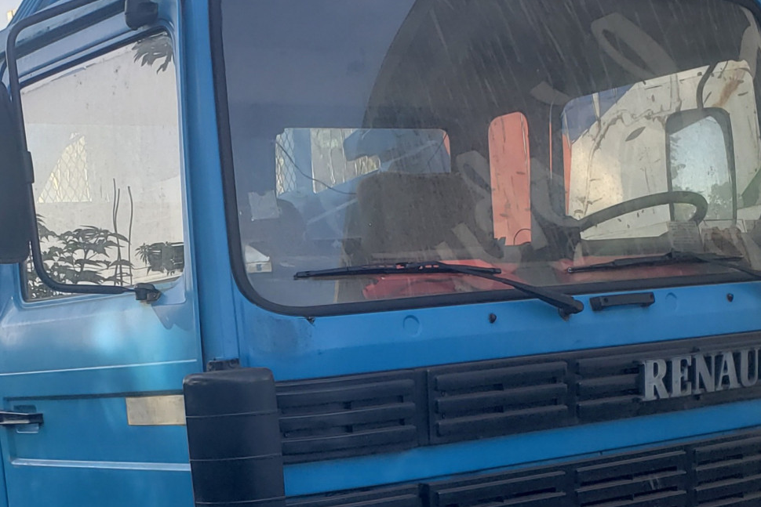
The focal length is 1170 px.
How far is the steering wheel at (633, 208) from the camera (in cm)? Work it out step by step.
Edge pixels: (577, 222), (706, 213)
Real size: about 35.4 cm
Size in pixels = sqrt((706 - 577)^2 + (222 - 213)^2) = 129 px
Depth = focal length * real size / size in pixels = 1170 * 35.4 / 129 = 321.1 cm
